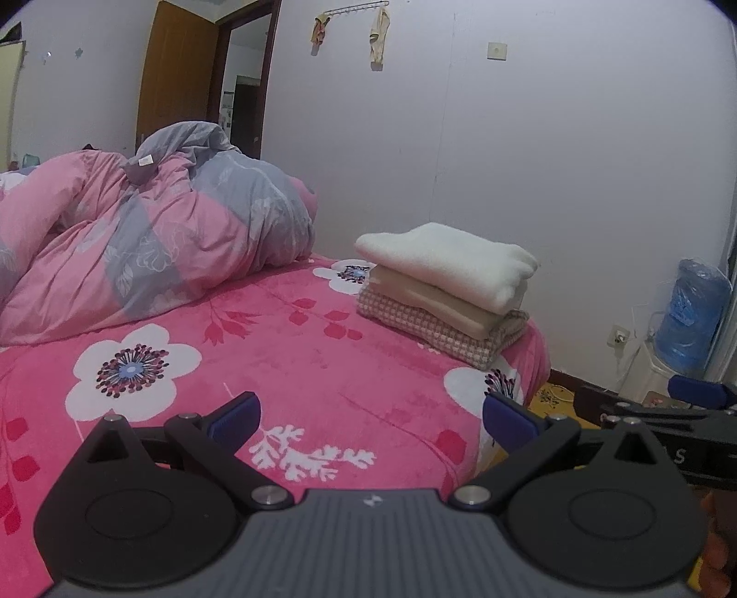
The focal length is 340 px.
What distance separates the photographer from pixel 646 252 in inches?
40.77

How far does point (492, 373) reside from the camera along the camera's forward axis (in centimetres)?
54.7

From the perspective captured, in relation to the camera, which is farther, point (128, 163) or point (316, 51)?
point (316, 51)

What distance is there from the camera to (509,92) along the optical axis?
113.0 cm

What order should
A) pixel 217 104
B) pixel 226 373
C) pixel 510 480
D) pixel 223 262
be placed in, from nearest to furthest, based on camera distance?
pixel 510 480, pixel 226 373, pixel 223 262, pixel 217 104

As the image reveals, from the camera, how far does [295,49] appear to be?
1.610m

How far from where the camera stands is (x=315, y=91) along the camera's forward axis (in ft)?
5.405

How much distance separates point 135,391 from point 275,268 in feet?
1.725

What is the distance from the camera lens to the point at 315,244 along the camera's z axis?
1.981 m

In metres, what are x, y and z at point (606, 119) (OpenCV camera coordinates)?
(0.933, -0.769, 0.948)

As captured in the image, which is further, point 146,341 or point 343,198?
point 343,198

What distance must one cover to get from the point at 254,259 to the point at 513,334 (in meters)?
0.599

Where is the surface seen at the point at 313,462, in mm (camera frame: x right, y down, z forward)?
(-62, 159, 337)

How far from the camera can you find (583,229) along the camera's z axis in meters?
1.173

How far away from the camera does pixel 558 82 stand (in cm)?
99.7

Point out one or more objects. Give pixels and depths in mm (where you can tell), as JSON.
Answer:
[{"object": "blue bottle", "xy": [691, 318]}, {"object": "pink flowered bed", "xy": [295, 350], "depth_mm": 544}, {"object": "open doorway", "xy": [240, 101]}]

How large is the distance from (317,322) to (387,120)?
129.7cm

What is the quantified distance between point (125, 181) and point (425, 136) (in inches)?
49.26
